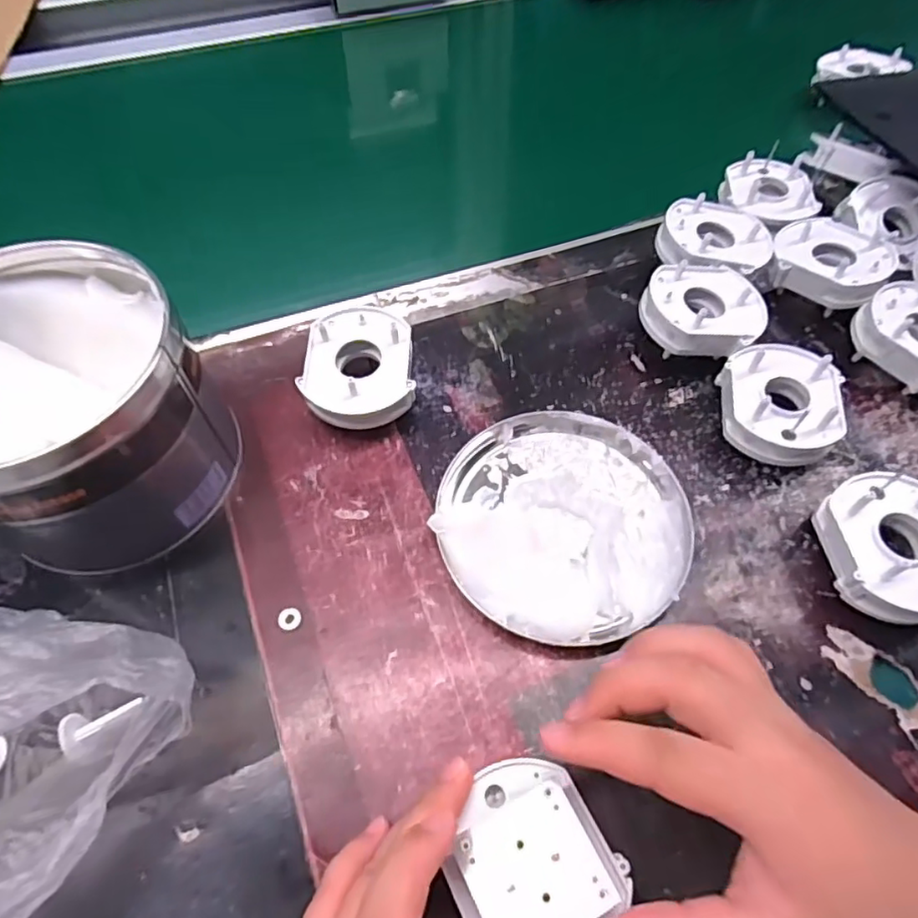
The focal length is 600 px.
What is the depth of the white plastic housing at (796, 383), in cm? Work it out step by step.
Opposite edges: (720, 405), (844, 406)
Real span ≈ 6.9 cm
Span in the image = √((844 - 720)² + (406 - 405)²) = 124 px
Depth = focal length × real span / span in the image = 600 × 6.9 / 124 = 33.4 cm
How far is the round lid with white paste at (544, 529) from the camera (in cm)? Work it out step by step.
Opposite edges: (428, 526), (695, 526)
Real span ≈ 13.8 cm
Span in the image = 695 - 428 = 267 px
Depth = focal length × real span / span in the image = 600 × 13.8 / 267 = 31.0 cm
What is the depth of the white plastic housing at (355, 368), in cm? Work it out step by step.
Opposite edges: (356, 307), (356, 430)
Real span ≈ 7.1 cm
Span in the image = 430 - 307 = 123 px
Depth = focal length × real span / span in the image = 600 × 7.1 / 123 = 34.6 cm
